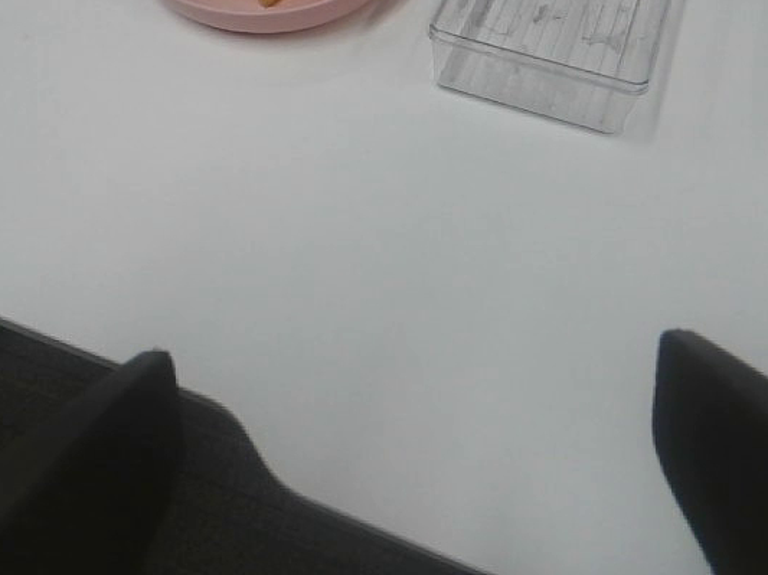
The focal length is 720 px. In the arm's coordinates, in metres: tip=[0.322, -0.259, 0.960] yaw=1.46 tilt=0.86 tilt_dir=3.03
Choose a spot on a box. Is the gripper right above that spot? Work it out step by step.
Box: pixel (548, 20)
Spot straight below the gripper: (392, 516)
Offset right in the image ≈ 0.108 m
Offset up in the image ≈ 0.319 m
Image right, in the arm's axes = (cos(yaw), sin(yaw)) = (cos(1.46), sin(1.46)) = (0.111, 0.994)
Image up, in the arm's axes = (-sin(yaw), cos(yaw)) = (-0.994, 0.111)
Move = offset right · image right + offset up · image up = 0.108 · (0.111, 0.994) + 0.319 · (-0.994, 0.111) = (-0.305, 0.143) m
Goal = tip + move = (0.322, -0.259) + (-0.305, 0.143) = (0.017, -0.116) m
Length of the move = √((-0.305)² + 0.143²) = 0.337 m
Lined up (within 0.02 m)? 0.337 ≥ 0.02, so no
